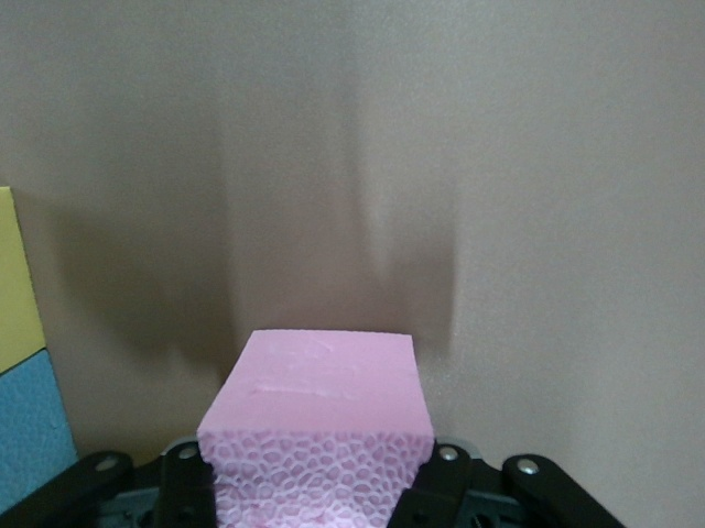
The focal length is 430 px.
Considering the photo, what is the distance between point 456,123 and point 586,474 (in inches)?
6.09

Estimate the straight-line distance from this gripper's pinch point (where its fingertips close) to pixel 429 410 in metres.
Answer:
0.040

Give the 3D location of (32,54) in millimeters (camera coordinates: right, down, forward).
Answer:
(-105, -69, 137)

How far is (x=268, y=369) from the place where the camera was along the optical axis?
0.129 m

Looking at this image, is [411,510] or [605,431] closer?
[411,510]

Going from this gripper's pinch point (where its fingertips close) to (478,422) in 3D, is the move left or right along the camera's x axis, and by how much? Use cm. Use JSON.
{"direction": "right", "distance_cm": 6.0}

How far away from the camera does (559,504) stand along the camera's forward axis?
9.3 cm

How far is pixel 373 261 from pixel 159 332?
86mm

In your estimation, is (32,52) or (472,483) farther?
(32,52)

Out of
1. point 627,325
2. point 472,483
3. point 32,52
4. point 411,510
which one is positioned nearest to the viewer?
point 411,510

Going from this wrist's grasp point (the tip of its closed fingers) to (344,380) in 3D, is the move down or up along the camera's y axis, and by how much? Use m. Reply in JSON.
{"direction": "up", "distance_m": 0.029}

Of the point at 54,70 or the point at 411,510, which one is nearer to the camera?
the point at 411,510

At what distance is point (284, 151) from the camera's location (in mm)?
146

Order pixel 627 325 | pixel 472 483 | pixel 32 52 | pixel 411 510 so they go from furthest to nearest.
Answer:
pixel 627 325, pixel 32 52, pixel 472 483, pixel 411 510

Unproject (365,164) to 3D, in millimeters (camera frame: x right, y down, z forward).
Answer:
(3, -36, 148)

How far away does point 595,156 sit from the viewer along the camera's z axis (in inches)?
5.84

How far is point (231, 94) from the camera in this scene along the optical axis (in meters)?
0.141

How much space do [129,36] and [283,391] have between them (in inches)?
4.83

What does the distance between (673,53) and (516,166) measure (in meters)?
0.062

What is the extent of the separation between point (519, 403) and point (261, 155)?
0.137m

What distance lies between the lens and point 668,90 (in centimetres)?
14.3

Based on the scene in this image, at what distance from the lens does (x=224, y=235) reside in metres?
0.153

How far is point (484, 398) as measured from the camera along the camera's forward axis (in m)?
0.170

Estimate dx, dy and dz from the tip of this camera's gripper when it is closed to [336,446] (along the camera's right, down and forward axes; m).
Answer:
(0.006, -0.019, -0.060)

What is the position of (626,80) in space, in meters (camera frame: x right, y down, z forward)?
(0.091, -0.063, 0.142)

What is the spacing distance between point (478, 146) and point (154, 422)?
16.3cm

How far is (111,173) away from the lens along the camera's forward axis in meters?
0.147
